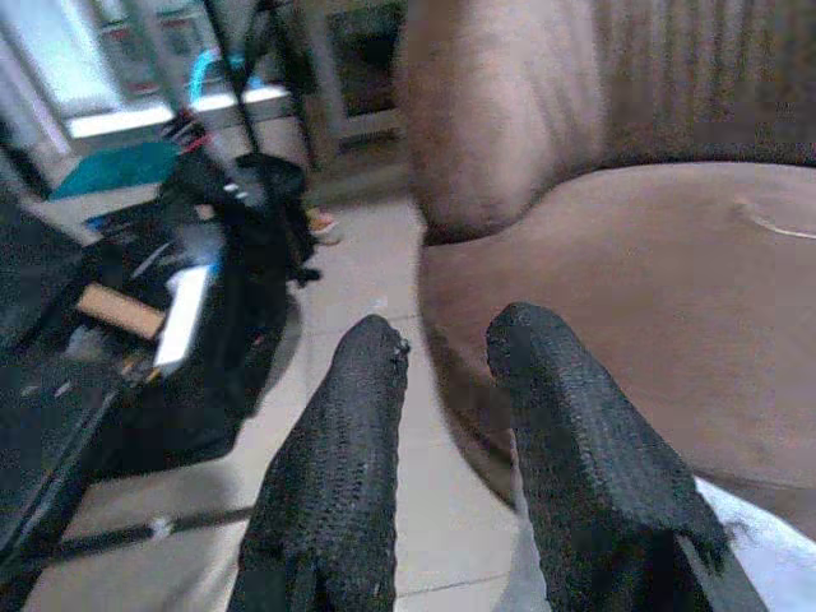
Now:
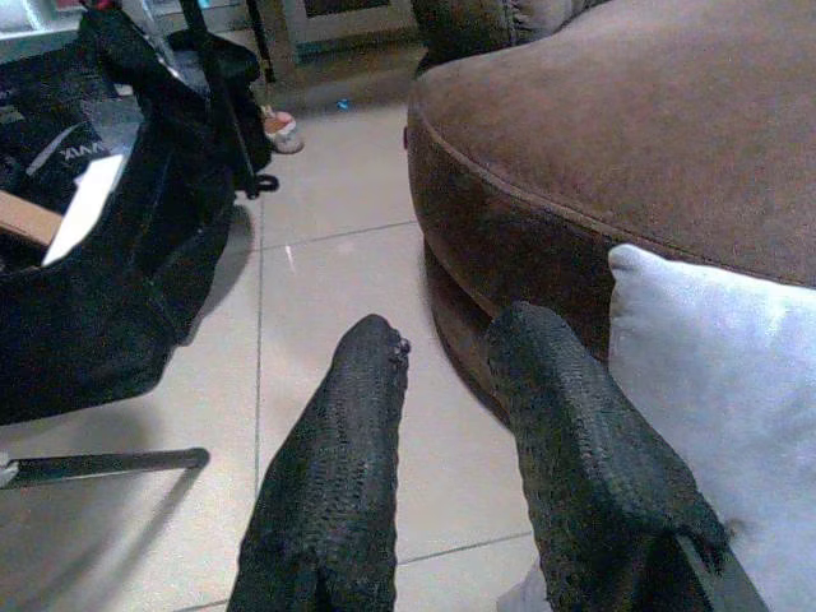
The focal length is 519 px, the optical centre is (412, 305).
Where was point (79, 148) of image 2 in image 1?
[171, 257]
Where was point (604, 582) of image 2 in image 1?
on the gripper
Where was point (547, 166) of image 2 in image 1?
hidden
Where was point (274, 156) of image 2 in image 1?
[319, 248]
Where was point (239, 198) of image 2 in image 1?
[289, 287]
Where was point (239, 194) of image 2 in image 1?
[289, 284]
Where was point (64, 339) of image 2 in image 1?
[171, 422]
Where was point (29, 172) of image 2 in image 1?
[133, 276]
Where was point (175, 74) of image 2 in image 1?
[243, 198]
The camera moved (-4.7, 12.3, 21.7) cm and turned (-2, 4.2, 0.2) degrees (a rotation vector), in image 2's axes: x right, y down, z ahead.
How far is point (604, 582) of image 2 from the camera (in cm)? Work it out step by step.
Match in image 1: it moves with the camera, so can't triangulate
Estimated depth ≈ 6.0 cm
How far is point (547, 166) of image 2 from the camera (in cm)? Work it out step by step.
Match in image 1: hidden, so can't triangulate
Estimated depth ≈ 35.8 cm
